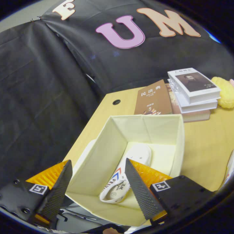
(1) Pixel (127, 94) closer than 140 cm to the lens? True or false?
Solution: true
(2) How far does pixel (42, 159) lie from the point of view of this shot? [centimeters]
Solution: It's 54.6 cm away.
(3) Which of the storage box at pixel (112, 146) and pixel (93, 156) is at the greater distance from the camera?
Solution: Looks like the storage box at pixel (112, 146).
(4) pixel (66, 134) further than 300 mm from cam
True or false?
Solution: true
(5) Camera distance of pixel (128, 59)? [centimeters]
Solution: Somewhere near 71.8 cm.
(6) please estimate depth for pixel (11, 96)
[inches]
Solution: I'd say 15.6 in.
